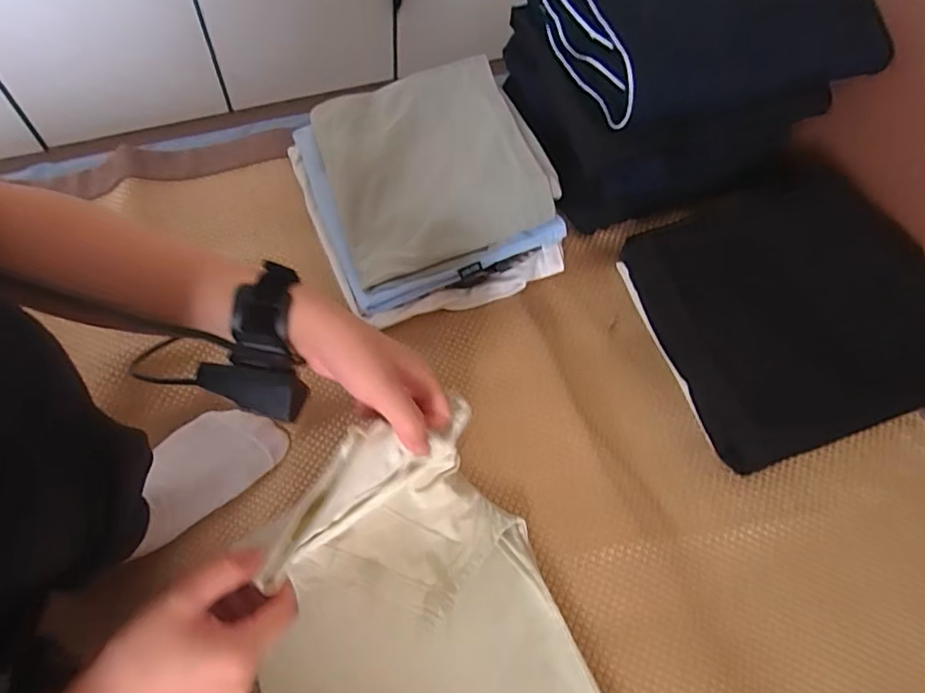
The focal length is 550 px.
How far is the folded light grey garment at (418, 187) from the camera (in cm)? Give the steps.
Edge pixels: (336, 210), (539, 145)
Real size: about 23.1 cm
Size in the image = sqrt((539 - 336)^2 + (210 - 145)^2) = 213 px
Distance from the camera = focal length * real size / size in the image = 550 * 23.1 / 213 = 59.6 cm
